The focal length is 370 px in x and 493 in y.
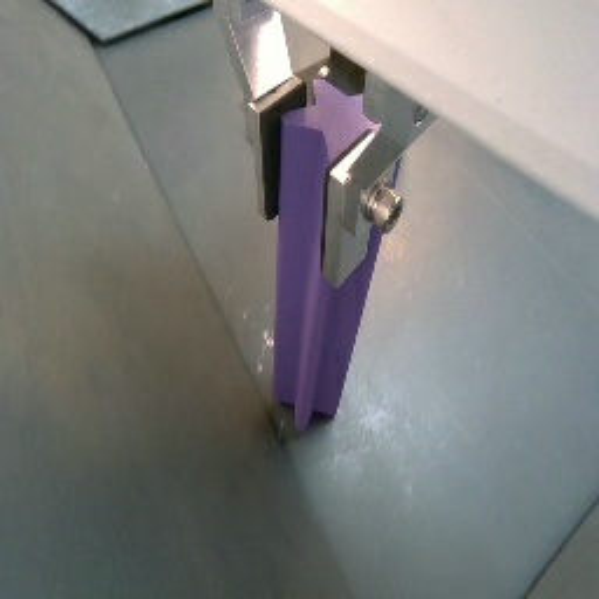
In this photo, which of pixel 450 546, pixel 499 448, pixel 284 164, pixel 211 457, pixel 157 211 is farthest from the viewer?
pixel 157 211

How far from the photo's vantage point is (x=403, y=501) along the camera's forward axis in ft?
0.721

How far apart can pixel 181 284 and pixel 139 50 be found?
0.282 meters

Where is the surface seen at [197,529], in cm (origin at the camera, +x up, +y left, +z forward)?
(-7.5, 4.1, 15.7)

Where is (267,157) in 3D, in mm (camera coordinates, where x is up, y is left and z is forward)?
(40, 9, 137)

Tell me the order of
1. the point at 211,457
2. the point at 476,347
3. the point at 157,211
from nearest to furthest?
the point at 211,457, the point at 476,347, the point at 157,211

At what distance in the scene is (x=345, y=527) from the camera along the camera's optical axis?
214 millimetres

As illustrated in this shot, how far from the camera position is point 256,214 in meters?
0.315

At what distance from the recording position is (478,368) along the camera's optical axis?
0.839 feet

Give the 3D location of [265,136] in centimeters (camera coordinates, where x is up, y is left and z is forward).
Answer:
(4.4, 1.0, 13.1)

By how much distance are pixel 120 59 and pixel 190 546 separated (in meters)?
0.410

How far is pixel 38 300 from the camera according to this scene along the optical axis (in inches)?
6.77

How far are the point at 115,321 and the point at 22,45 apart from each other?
0.246 m

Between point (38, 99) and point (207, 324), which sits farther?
point (38, 99)

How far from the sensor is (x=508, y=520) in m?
0.215

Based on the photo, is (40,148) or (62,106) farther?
(62,106)

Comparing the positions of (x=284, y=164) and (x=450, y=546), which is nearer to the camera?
(x=284, y=164)

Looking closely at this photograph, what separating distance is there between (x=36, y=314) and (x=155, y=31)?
1.193 feet

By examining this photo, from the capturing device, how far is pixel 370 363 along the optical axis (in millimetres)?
257

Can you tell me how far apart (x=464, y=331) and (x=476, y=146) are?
0.527 feet

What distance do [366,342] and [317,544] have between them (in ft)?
0.352

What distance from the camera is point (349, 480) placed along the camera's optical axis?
22.5cm

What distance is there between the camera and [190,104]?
375 millimetres
